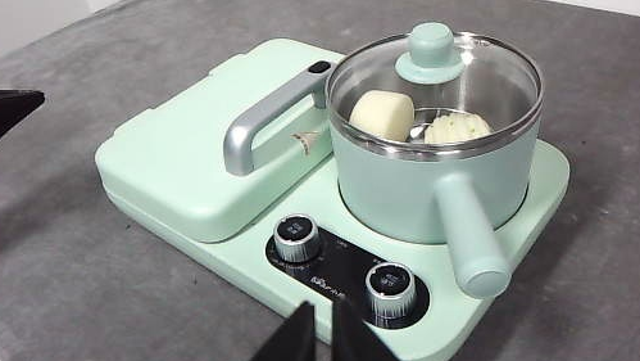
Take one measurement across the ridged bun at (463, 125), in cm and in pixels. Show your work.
True span ≈ 4.6 cm
Edges: (425, 131), (487, 122)
Span in pixels = √((487 − 425)² + (131 − 122)²) = 63 px
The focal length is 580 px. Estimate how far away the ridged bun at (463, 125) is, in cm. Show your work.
Distance = focal length × true span / span in pixels = 580 × 4.6 / 63 = 42.3 cm
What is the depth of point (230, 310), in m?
0.472
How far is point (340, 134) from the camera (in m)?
0.409
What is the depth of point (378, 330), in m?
0.376
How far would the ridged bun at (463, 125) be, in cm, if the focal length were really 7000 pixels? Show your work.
Distance = focal length × true span / span in pixels = 7000 × 4.6 / 63 = 511.1 cm
